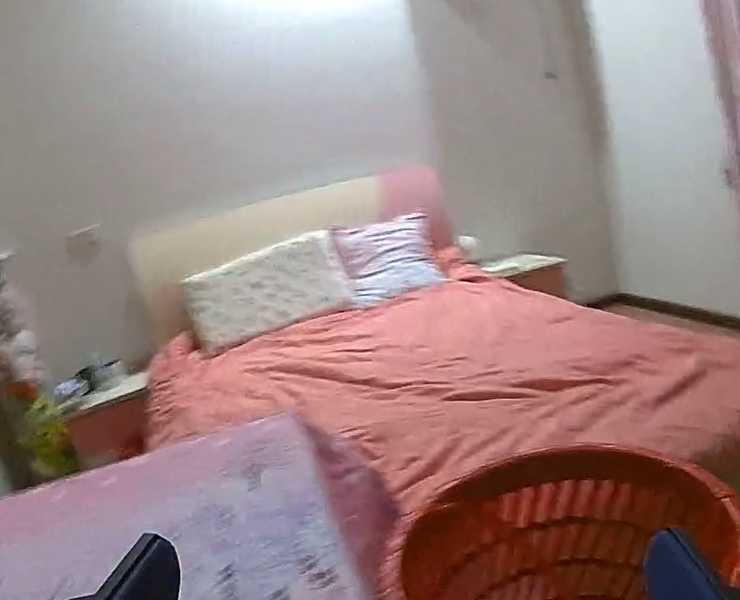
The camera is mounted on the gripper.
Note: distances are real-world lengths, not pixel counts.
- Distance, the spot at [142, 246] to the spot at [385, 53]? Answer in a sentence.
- The spot at [385, 53] lies at a distance from the spot at [142, 246] of about 1.5 metres.
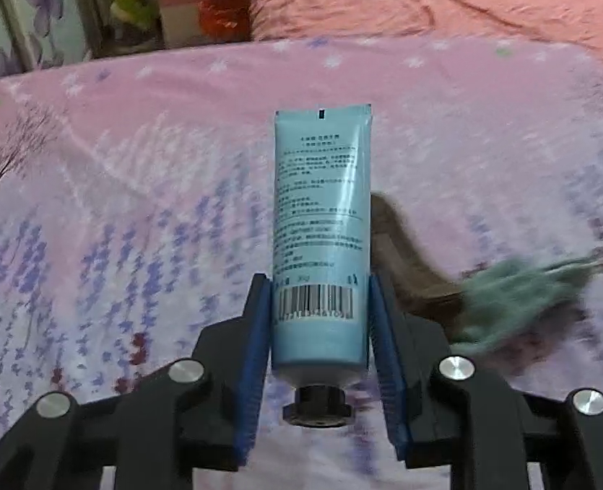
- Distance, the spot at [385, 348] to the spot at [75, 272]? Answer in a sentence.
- The spot at [75, 272] lies at a distance from the spot at [385, 348] of about 0.2 metres.
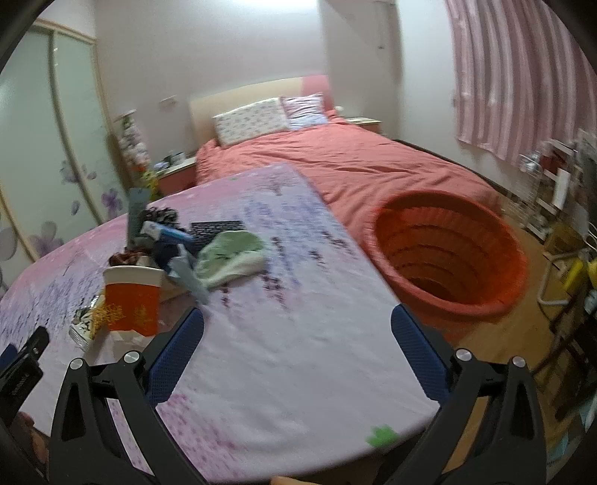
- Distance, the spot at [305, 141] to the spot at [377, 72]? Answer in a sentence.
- The spot at [377, 72] lies at a distance from the spot at [305, 141] of about 1.7 metres.
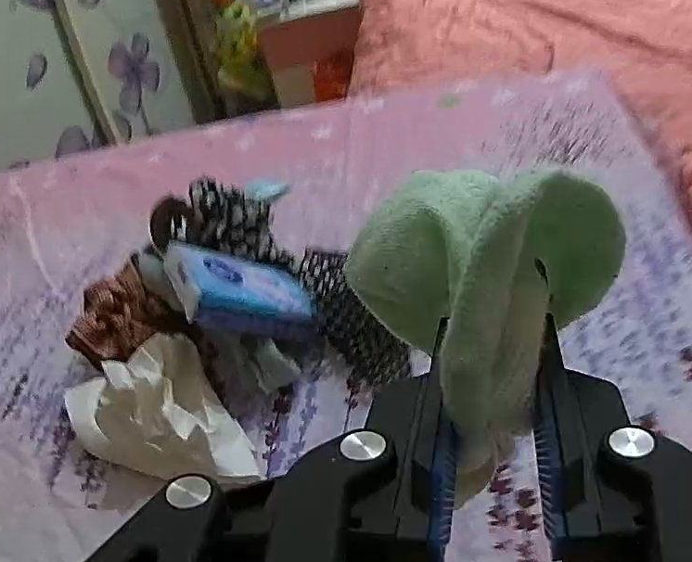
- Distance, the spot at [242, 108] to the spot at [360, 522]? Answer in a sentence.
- The spot at [360, 522] lies at a distance from the spot at [242, 108] of about 2.4 metres.
